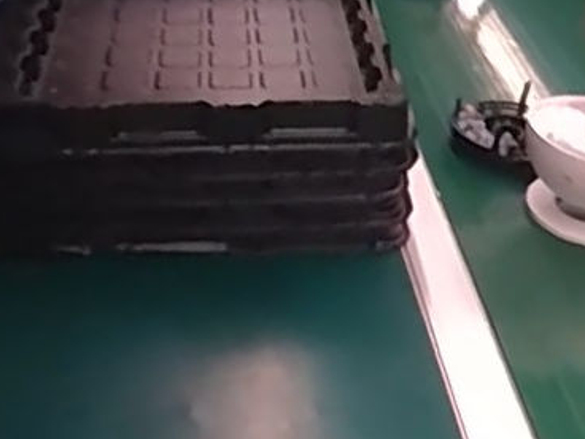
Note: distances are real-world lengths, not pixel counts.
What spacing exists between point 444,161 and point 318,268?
9.03 inches

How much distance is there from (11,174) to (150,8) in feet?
0.777

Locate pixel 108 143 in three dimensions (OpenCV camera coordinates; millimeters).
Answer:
(-120, -49, 600)

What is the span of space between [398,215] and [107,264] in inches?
8.36

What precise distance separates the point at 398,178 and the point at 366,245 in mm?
60

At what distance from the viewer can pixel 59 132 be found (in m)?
0.591

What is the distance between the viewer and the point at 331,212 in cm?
64.9

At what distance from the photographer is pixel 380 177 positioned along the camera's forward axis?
63.4 centimetres

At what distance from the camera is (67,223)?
2.095 feet

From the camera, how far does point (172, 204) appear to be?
63.2 cm

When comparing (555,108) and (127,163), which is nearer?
(127,163)

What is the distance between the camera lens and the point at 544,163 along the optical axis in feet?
2.229

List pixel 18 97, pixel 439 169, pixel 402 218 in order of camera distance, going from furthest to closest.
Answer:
1. pixel 439 169
2. pixel 402 218
3. pixel 18 97

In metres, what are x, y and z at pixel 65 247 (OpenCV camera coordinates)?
(-0.159, 0.020, 0.649)

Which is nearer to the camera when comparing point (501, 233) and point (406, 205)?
point (406, 205)

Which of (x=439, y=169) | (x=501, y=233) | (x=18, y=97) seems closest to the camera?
(x=18, y=97)

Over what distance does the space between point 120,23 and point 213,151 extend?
0.673 feet

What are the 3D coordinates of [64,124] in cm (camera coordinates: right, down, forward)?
(-14.5, -6.0, 58.8)

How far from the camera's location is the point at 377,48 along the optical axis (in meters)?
0.664

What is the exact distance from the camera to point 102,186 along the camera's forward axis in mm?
620

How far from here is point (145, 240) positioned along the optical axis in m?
0.651

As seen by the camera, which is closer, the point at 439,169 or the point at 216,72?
the point at 216,72

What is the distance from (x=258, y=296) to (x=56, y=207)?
0.507ft
